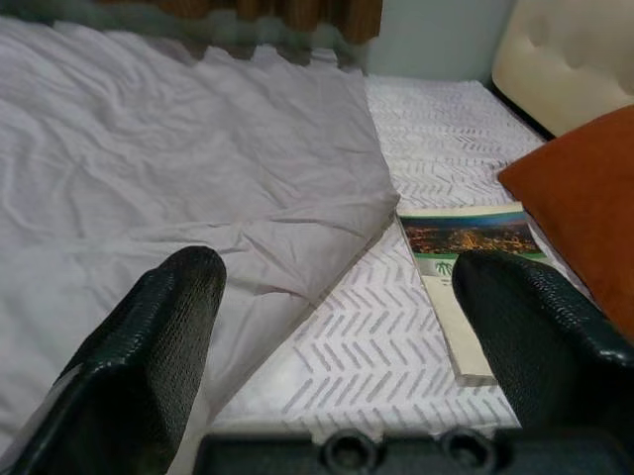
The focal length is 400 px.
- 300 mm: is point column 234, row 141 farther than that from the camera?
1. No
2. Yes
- 2
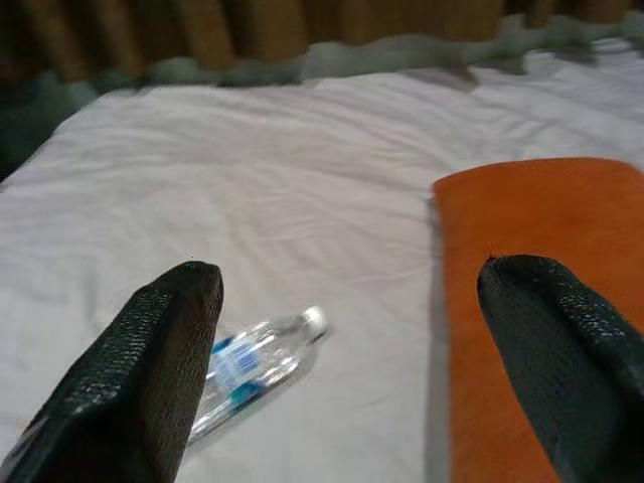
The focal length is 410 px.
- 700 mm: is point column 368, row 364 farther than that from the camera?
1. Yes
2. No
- 2
